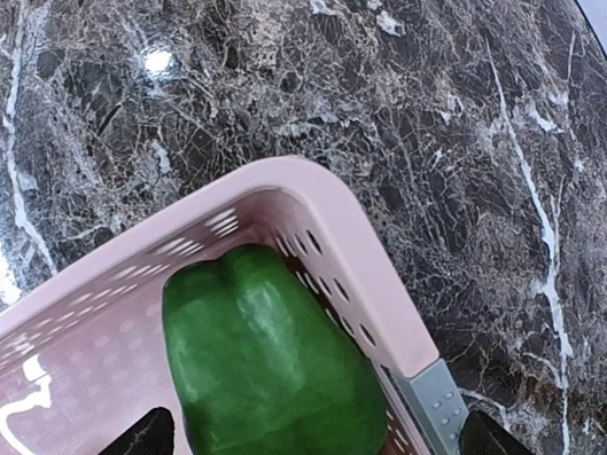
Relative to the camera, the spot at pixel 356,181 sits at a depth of 17.6 centimetres.
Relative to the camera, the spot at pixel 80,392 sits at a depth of 14.9 centimetres.
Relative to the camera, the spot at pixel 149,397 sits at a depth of 15.4 centimetres.
